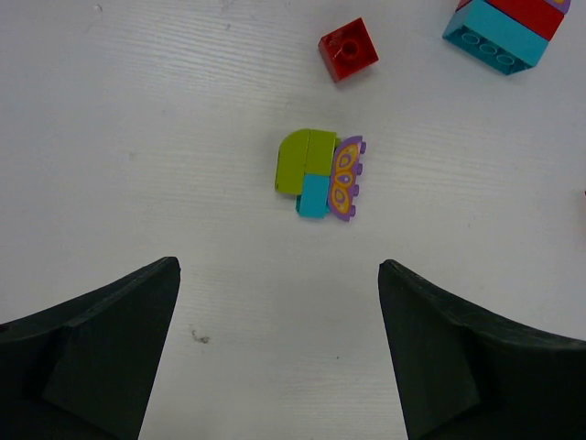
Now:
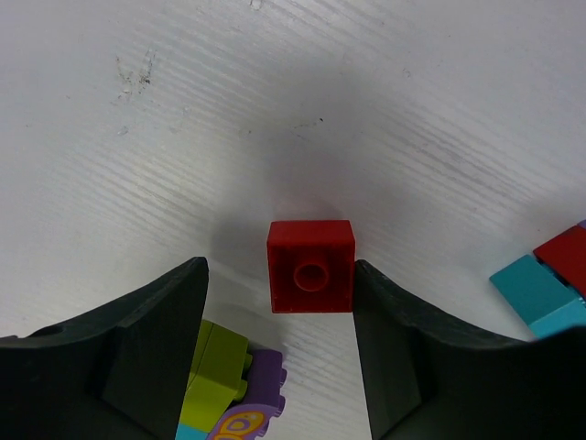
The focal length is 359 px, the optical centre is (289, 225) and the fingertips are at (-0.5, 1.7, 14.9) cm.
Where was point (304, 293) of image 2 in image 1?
[350, 61]
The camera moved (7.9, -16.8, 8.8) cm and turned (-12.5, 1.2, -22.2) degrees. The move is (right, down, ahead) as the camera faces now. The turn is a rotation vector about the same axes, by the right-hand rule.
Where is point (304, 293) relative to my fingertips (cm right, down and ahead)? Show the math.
Match in image 1: (350, 61)
Lens distortion: small
Without the rotation = (350, 61) rotated by (12.5, -1.2, 22.2) degrees = (430, -2)
Parallax in y = -2 − 293 = -295 px
Pixels from centre = -2 − 225 = -227 px
Depth = (focal length × move down − pixels from centre × move ahead) ÷ parallax = (359 × (-16.8) − (-227) × 8.8) ÷ (-295) = (-6031.2 − (-1997.6)) ÷ (-295) = -4033.6 ÷ (-295) = 13.7 cm
Right of the camera = (x − centre x) × depth ÷ focal length = (304 − 289) × 13.7 ÷ 359 = 0.6 cm
Down from the camera = (y − centre y) × depth ÷ focal length = (293 − 225) × 13.7 ÷ 359 = 2.6 cm
From the fingertips = (right, down, depth) − fingertips = (0.6, 2.6, 13.7) − (-0.5, 1.7, 14.9) = (1.1, 0.9, -1.2) cm
Would the fingertips close on that exact spot? yes
